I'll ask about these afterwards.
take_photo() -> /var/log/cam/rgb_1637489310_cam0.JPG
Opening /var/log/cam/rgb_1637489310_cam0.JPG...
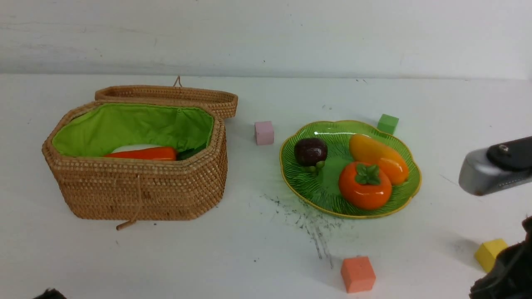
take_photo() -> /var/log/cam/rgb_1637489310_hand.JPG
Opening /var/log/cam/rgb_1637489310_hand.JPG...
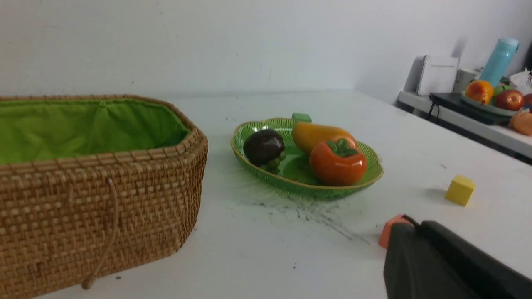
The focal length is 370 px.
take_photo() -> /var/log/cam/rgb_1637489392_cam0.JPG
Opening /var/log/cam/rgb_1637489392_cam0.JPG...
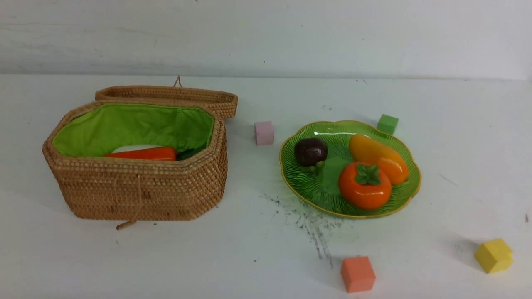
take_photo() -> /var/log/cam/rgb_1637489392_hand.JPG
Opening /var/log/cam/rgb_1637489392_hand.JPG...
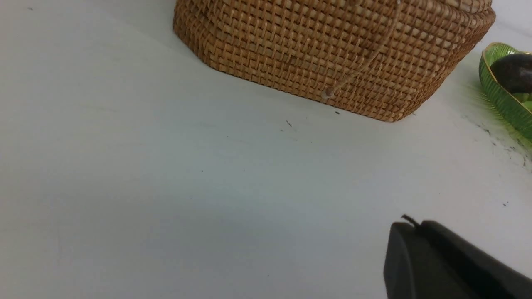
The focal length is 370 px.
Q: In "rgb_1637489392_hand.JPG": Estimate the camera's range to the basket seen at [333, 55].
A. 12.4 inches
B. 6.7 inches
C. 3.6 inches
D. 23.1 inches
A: A
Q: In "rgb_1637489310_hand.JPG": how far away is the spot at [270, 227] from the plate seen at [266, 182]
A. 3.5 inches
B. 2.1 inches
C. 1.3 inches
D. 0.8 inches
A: A
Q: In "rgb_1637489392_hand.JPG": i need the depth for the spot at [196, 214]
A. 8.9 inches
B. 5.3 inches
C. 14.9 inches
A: A
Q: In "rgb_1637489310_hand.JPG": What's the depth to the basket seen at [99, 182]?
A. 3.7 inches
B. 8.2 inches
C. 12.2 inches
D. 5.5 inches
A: C
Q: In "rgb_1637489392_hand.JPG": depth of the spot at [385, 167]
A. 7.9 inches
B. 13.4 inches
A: B
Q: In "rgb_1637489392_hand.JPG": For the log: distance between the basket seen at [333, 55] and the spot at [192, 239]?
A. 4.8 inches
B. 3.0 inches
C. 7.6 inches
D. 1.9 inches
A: C
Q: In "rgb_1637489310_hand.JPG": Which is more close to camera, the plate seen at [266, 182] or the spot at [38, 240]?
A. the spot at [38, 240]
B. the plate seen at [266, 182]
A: A
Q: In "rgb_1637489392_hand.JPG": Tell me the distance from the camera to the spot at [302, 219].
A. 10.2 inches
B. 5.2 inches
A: A
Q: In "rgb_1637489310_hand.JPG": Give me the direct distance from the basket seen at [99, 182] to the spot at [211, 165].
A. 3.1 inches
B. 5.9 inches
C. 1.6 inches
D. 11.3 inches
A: D
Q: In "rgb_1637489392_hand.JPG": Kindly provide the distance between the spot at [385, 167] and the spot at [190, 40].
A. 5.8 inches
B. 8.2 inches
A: B
